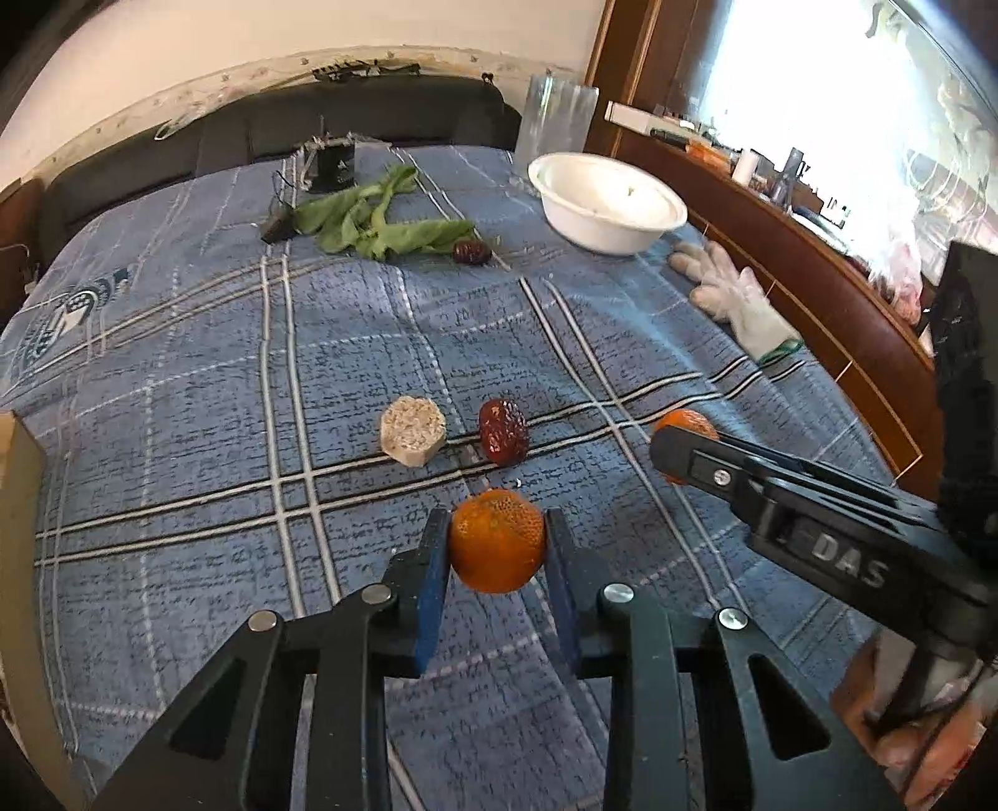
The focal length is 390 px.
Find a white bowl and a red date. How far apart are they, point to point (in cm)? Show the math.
White bowl: at (609, 203), depth ≈ 34.0 cm
Red date: at (504, 431), depth ≈ 15.8 cm
Offset across the image ≈ 25.4 cm
Depth offset = 34.0 − 15.8 = 18.2 cm
Distance = √(offset across the image² + depth offset²) = √(25.4² + 18.2²) = 31.2 cm
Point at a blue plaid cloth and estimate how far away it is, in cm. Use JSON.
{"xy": [250, 350], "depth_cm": 17.1}
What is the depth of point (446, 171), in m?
0.391
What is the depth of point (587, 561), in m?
0.088
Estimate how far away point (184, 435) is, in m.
0.136
